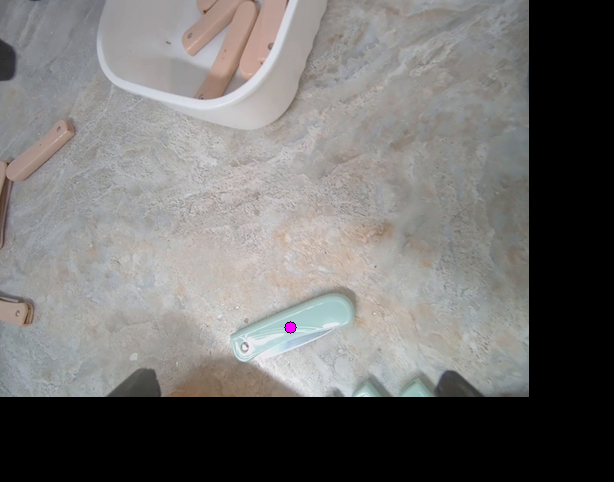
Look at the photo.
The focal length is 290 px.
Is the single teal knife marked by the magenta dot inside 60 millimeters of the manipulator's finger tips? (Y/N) N
